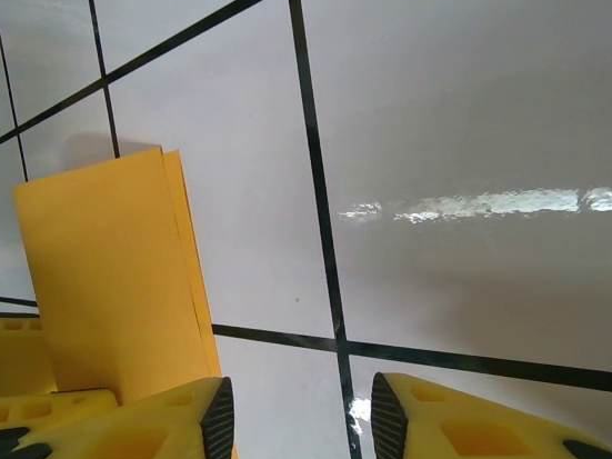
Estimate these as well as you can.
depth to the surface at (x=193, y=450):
67 mm
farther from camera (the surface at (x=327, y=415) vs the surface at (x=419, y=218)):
The surface at (x=327, y=415)
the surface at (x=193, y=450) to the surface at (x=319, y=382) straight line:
67 mm
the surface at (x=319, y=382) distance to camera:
130 mm
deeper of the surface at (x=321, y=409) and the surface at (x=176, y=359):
The surface at (x=176, y=359)
